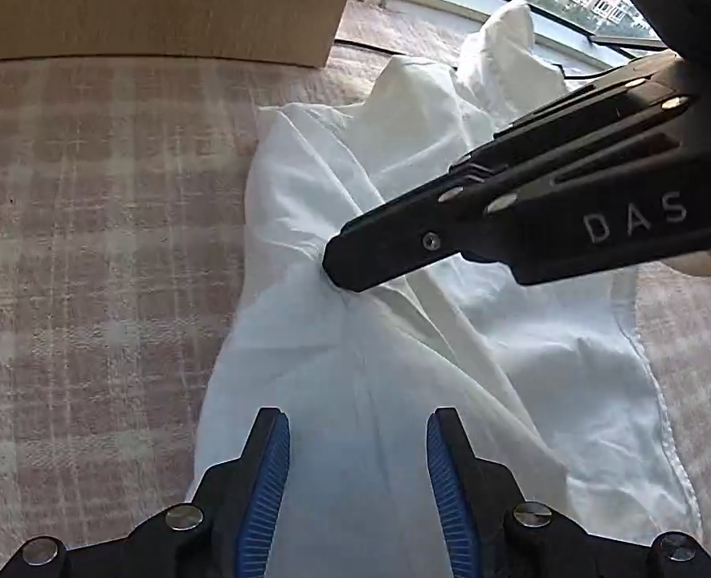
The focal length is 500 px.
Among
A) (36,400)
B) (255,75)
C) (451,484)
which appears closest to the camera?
(451,484)

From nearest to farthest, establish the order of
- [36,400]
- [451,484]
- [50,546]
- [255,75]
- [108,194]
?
[50,546] → [451,484] → [36,400] → [108,194] → [255,75]

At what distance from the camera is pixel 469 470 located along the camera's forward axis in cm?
9.3

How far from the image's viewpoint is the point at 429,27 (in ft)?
1.152

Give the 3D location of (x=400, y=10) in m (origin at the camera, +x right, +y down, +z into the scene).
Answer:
(0.035, -0.223, 0.350)

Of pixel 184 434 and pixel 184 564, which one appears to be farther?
pixel 184 434

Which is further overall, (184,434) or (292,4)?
(292,4)

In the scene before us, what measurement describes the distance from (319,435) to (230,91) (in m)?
0.180

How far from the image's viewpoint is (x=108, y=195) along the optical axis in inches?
6.99

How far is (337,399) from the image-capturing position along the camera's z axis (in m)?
0.142

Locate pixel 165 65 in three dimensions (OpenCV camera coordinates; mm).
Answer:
(-100, -117, 226)

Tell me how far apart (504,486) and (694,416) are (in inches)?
9.45

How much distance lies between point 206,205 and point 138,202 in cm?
2.8

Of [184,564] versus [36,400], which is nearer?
[184,564]

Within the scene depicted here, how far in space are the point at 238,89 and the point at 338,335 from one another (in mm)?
155

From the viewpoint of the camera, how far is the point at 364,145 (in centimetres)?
22.6

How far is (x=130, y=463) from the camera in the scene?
0.443 feet

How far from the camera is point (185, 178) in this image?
196 millimetres

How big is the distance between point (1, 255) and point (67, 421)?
6.9cm

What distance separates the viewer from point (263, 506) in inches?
3.58

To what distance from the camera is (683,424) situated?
0.236m

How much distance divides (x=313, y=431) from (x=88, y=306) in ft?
0.293

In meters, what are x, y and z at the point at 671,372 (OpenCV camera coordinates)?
(0.192, 0.051, 0.254)
